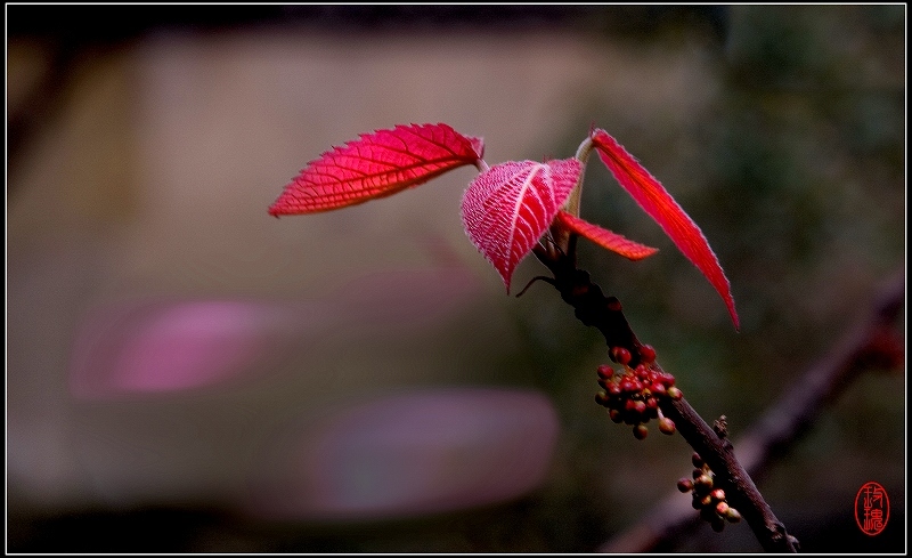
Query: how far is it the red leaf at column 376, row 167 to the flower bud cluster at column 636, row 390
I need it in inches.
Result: The red leaf at column 376, row 167 and the flower bud cluster at column 636, row 390 sit about 2.3 inches from each other.
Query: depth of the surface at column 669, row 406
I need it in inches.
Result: The distance between the lens and the surface at column 669, row 406 is 5.0 inches.
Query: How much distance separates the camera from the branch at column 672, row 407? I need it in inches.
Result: The range from the camera to the branch at column 672, row 407 is 5.0 inches.
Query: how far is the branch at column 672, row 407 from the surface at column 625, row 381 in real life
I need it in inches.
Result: The surface at column 625, row 381 and the branch at column 672, row 407 sit about 0.4 inches from each other.
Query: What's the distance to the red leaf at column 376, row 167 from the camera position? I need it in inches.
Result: The estimated depth of the red leaf at column 376, row 167 from the camera is 5.8 inches.
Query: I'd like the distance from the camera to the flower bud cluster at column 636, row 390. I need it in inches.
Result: The z-distance from the camera to the flower bud cluster at column 636, row 390 is 4.8 inches.
